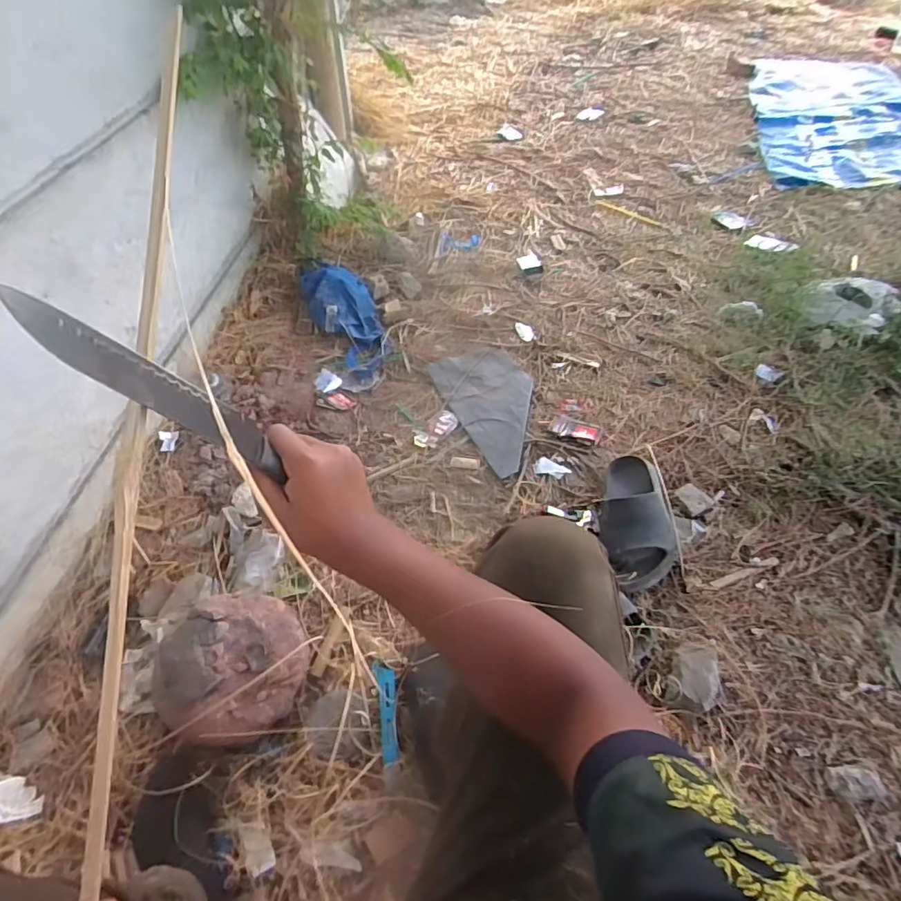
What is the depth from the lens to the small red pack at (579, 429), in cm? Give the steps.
Edge pixels: (551, 423), (600, 440)
Real span across the view ≈ 11.4 cm
Span in pixels = √((600 - 551)² + (440 - 423)²) = 52 px
Focal length ≈ 540 px
Depth = focal length × real span / span in pixels = 540 × 11.4 / 52 = 118.4 cm
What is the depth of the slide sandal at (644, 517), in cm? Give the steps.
Edge pixels: (612, 461), (658, 583)
Real span across the view ≈ 24.0 cm
Span in pixels = √((658 - 612)² + (583 - 461)²) = 130 px
Depth = focal length × real span / span in pixels = 540 × 24.0 / 130 = 99.7 cm
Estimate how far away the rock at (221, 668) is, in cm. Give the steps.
Edge pixels: (154, 666), (309, 666)
Real span across the view ≈ 23.8 cm
Span in pixels = 309 - 154 = 155 px
Depth = focal length × real span / span in pixels = 540 × 23.8 / 155 = 82.9 cm
